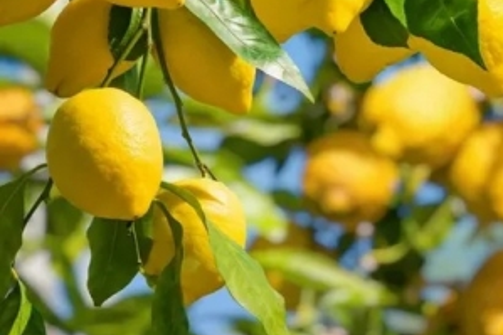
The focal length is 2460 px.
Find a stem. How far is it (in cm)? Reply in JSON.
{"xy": [177, 98], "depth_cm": 127.4}
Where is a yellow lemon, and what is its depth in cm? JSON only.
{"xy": [490, 24], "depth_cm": 123.0}
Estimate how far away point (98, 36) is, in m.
1.273
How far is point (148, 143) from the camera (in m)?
1.206
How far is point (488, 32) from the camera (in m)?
1.230
